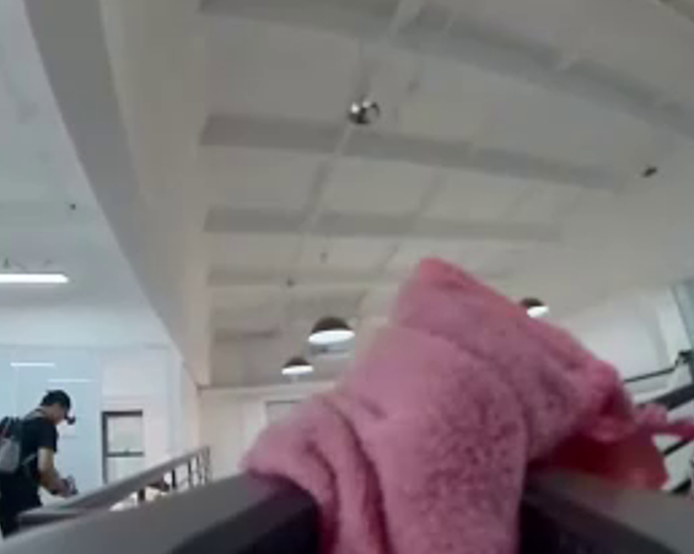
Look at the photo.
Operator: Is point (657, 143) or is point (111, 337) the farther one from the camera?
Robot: Point (111, 337).
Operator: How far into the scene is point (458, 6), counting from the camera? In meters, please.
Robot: 2.32 m.
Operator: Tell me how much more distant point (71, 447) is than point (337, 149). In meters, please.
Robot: 0.64 m.
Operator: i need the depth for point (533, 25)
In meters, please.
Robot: 2.45 m.
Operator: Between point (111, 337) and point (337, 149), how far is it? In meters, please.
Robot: 3.82 m.
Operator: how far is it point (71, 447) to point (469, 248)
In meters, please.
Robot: 6.27 m.
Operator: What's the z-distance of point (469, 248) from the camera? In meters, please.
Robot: 6.44 m.
